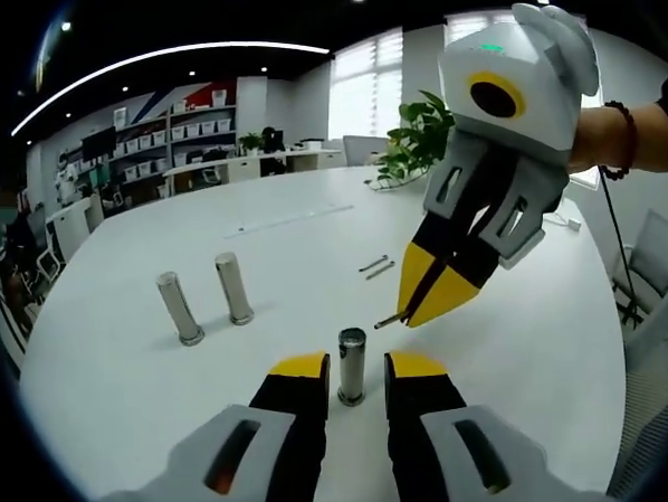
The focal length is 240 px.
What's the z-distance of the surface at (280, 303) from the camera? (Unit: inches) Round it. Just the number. 9
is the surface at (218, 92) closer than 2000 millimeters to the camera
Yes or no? no
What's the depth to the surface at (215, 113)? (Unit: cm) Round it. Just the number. 407
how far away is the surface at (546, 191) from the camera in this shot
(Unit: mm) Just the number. 83
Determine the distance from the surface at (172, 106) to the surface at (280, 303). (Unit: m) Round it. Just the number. 5.60
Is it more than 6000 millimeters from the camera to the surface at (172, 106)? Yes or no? no
